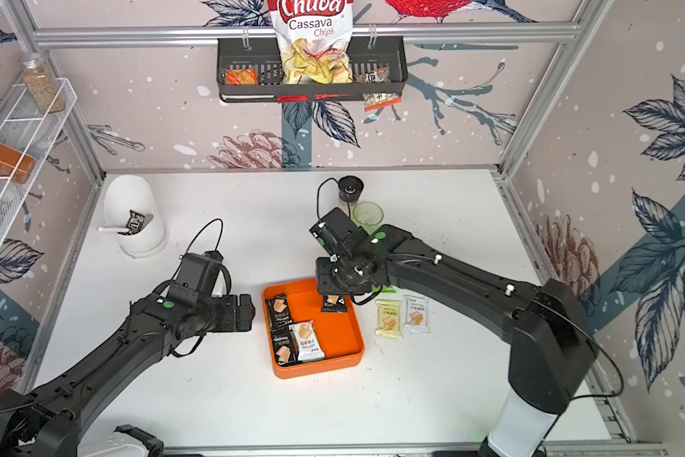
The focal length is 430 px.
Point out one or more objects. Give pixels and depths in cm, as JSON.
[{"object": "cream yellow cookie packet", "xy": [389, 325], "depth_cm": 91.4}]
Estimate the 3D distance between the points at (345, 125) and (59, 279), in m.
0.842
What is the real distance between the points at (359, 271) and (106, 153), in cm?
88.9
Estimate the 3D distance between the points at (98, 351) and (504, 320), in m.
0.475
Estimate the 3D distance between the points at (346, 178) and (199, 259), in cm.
48.1
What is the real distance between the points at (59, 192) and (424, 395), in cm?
96.8
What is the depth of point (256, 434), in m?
0.805
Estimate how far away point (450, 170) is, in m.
1.216
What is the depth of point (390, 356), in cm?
89.3
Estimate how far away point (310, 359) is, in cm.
85.9
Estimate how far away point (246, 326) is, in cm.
76.8
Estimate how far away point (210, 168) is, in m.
1.269
